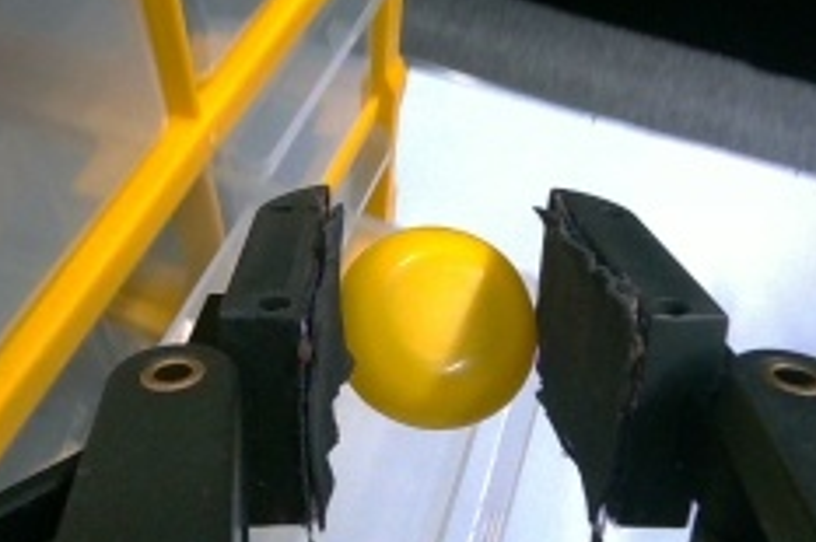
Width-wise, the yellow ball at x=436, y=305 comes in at 2.3cm.
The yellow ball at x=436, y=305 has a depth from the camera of 8.9cm.
